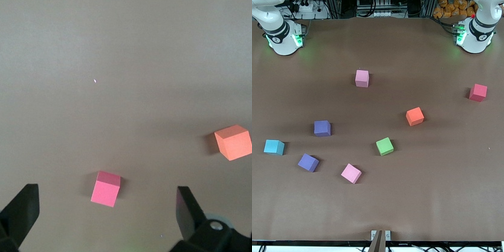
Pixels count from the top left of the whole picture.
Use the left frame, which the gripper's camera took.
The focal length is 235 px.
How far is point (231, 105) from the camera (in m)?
0.603
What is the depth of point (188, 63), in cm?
58.2
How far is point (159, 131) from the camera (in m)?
0.613
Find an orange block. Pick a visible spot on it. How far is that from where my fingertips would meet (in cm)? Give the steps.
Where the fingertips would meet: pixel (108, 198), depth ≈ 16.4 cm
Orange block: pixel (233, 141), depth ≈ 55.4 cm
Forward = object depth - fingertip depth = 55.4 - 16.4 = 39.0 cm
Right of the fingertips ≈ 27.4 cm
Down from the fingertips ≈ 1.4 cm
Distance = sqrt(forward^2 + right^2 + down^2) = sqrt(39.0^2 + 27.4^2 + 1.4^2) = 47.7 cm
